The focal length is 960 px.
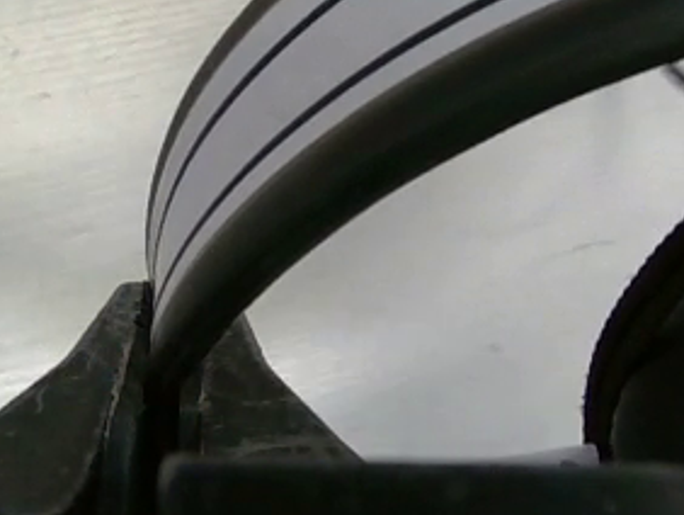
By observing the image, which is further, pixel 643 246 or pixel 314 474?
pixel 643 246

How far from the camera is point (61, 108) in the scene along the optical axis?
294mm

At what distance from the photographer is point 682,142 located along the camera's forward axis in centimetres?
42.4

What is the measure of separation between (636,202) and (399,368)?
130 millimetres

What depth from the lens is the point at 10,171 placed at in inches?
11.32

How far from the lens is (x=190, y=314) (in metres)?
0.10

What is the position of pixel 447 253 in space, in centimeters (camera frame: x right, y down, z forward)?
(3.9, -0.2, 36.9)

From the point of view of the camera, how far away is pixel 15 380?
29.3 centimetres

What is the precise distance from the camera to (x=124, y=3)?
0.30m

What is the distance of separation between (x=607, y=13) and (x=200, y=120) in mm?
54

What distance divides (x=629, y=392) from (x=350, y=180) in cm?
13.5

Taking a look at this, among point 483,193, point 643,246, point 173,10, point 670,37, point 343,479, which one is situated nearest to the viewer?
point 343,479

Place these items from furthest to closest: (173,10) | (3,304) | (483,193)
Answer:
1. (483,193)
2. (173,10)
3. (3,304)

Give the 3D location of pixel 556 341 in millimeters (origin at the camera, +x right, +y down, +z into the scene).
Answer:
(84, 33, 396)

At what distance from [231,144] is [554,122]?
11.81 inches

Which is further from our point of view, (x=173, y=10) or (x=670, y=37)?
(x=173, y=10)

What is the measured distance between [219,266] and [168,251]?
0.68 inches

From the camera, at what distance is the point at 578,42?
0.09m

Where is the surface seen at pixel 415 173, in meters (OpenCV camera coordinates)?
(0.007, -0.008, 0.092)

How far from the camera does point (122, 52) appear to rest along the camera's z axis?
0.30 m

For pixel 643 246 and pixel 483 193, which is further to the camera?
pixel 643 246

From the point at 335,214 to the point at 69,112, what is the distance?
22.3cm

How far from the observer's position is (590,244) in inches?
15.83
